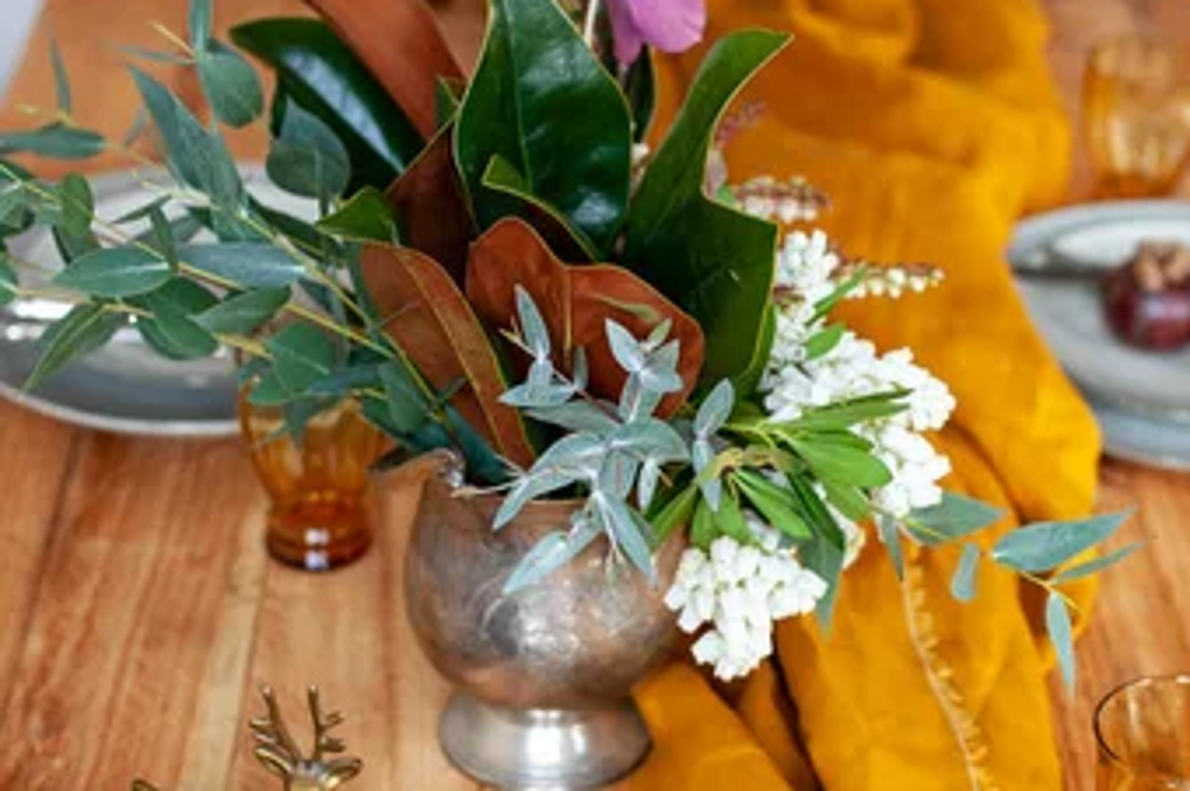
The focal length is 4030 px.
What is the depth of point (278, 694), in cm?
177.2
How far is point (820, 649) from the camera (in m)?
1.71
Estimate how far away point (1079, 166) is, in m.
2.20
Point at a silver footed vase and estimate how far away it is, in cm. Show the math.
Pixel: (533, 642)
Edges: (439, 467), (607, 782)
Size in the image = √((607 - 439)² + (782 - 467)²) = 357 px
Actual size ≈ 14.8 cm
Depth = focal length × actual size / size in the image = 4030 × 14.8 / 357 = 167.1 cm
